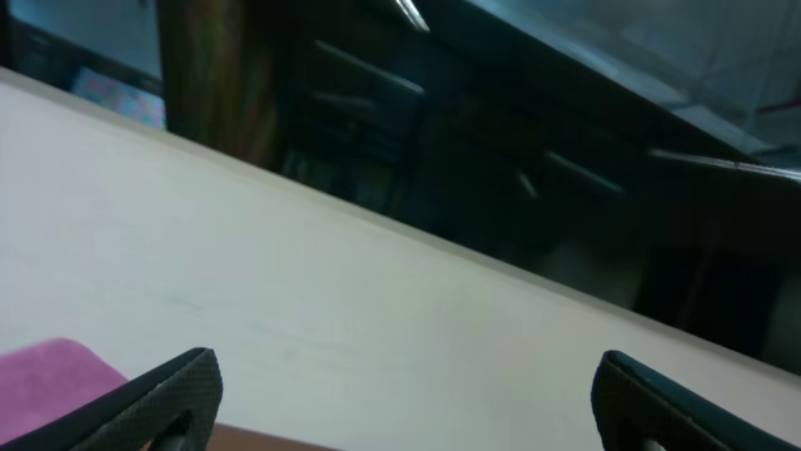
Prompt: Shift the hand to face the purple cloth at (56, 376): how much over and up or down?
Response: 0.321 metres left, then 0.215 metres down

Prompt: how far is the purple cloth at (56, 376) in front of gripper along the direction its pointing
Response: 0.201 metres

